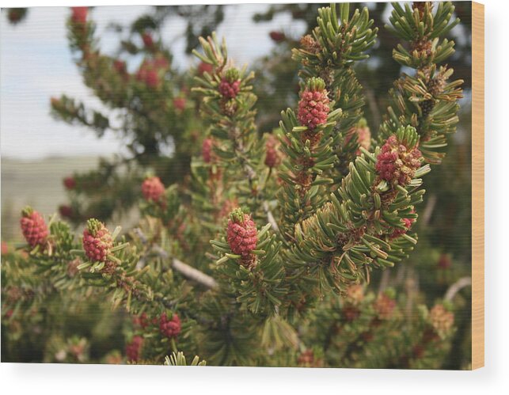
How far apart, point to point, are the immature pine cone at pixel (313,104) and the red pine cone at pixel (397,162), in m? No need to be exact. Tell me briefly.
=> About 0.08 metres, straight-line.
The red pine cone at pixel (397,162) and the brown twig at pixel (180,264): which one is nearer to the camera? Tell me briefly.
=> The red pine cone, by the look of it.
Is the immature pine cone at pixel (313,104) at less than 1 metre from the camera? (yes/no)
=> Yes.
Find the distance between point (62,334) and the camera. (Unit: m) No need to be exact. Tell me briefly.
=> It's about 0.98 metres away.
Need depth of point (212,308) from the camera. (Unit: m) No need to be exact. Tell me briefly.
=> Its depth is about 0.71 metres.
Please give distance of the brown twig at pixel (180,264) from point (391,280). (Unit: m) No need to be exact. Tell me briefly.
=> Approximately 0.34 metres.
